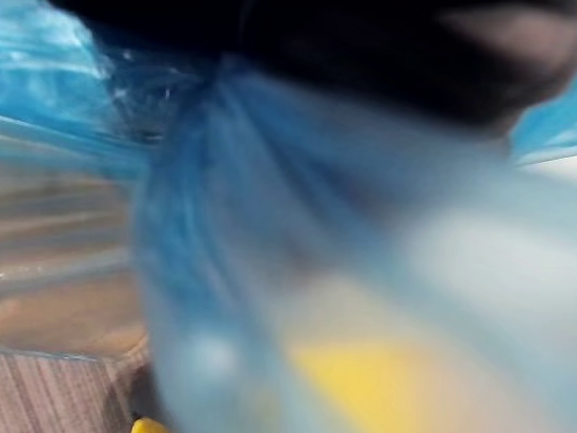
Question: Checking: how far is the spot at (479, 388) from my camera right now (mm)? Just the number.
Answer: 119

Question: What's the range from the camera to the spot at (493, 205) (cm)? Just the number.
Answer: 13

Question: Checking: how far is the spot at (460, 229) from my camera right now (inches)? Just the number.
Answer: 5

